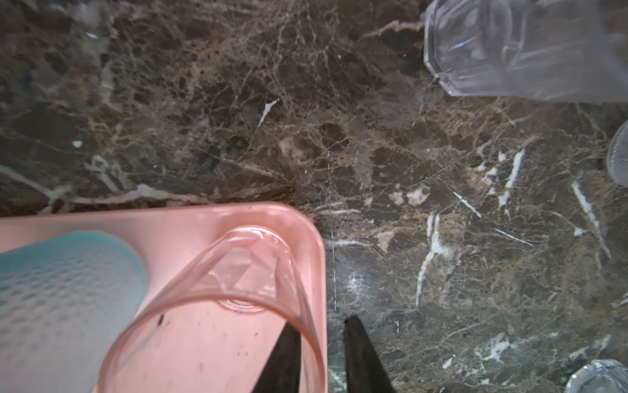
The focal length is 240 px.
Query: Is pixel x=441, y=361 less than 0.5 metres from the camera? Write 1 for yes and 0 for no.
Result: 1
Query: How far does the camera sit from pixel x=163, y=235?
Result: 0.148 metres
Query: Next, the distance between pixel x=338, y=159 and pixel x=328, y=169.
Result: 0.009 metres
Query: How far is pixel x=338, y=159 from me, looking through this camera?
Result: 0.151 metres
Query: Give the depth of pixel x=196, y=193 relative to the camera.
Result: 0.147 metres
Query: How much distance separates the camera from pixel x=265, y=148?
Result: 0.145 metres
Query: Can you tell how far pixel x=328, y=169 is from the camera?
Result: 0.152 metres
